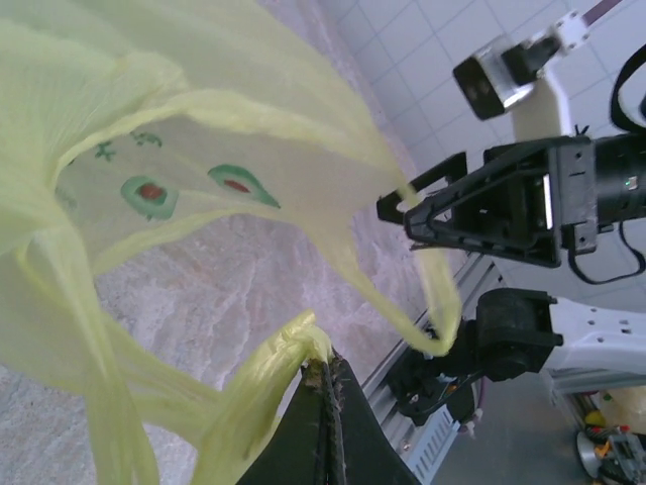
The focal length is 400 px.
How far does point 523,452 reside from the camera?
571mm

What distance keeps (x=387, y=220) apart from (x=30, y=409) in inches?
10.08

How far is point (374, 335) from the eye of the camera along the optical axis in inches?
17.81

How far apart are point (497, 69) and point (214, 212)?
9.99 inches

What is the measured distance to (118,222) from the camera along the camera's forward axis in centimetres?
30.3

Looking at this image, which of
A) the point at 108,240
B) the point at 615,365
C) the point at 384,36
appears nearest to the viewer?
the point at 108,240

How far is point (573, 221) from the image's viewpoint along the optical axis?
0.203 metres

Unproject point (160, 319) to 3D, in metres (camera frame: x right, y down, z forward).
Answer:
(-0.123, 0.057, 0.301)

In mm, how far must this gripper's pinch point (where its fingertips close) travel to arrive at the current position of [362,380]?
340

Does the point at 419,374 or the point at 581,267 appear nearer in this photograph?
the point at 419,374

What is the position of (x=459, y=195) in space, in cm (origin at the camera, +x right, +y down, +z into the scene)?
(7.2, -2.6, 20.7)

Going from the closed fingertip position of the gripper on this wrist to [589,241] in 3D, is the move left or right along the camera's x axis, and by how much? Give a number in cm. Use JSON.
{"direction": "right", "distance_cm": 14.1}

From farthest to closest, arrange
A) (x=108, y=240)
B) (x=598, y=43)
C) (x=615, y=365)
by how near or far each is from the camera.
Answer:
(x=598, y=43) > (x=615, y=365) > (x=108, y=240)

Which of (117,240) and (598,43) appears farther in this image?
(598,43)

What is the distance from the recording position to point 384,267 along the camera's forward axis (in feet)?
1.678

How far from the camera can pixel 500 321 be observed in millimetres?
408

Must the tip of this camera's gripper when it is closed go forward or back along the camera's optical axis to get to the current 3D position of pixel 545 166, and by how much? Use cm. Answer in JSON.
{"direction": "forward", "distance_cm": 10.0}

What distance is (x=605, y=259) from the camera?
0.643 m

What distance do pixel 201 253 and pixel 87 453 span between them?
0.540ft

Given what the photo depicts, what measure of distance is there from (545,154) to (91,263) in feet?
0.967

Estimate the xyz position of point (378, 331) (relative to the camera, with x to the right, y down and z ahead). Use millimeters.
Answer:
(65, 101, 457)

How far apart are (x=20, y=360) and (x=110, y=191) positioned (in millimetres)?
133

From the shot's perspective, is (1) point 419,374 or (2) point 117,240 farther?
(1) point 419,374

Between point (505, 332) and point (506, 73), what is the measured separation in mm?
265

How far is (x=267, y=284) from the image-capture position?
1.249 ft

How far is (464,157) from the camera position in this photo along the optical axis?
0.290 metres

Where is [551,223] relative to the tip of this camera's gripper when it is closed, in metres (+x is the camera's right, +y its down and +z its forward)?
(0.115, -0.043, 0.103)
